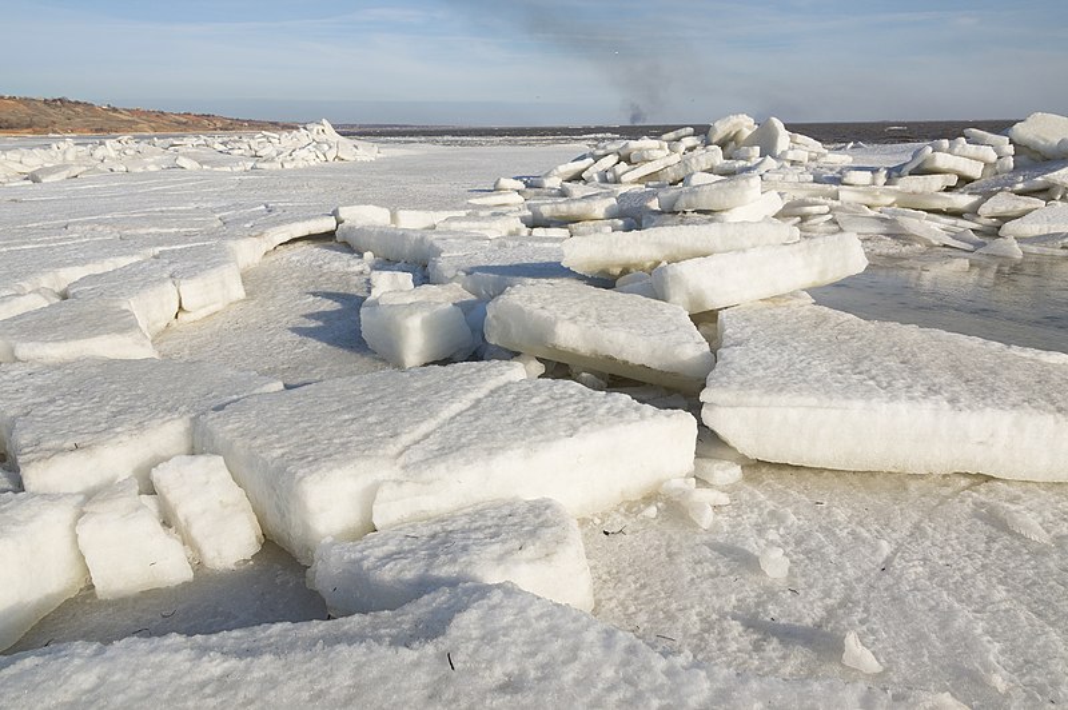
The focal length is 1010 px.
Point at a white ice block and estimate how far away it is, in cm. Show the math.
Pixel: (337, 445)
Endpoints: (240, 485), (521, 365)
Size in pixels = sqrt((521 - 240)^2 + (485 - 365)^2) = 306 px
Real size: about 106.5 cm
Distance from the camera = focal length * real size / size in pixels = 1010 * 106.5 / 306 = 351.5 cm
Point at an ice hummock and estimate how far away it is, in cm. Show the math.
Pixel: (458, 557)
Endpoints: (309, 575), (581, 543)
Size in pixels = sqrt((581 - 309)^2 + (575 - 543)^2) = 274 px
Real size: about 81.0 cm
Distance from the camera = focal length * real size / size in pixels = 1010 * 81.0 / 274 = 298.6 cm
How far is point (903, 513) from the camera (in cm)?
367.1
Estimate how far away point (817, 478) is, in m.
3.92
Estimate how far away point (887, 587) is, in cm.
320.6
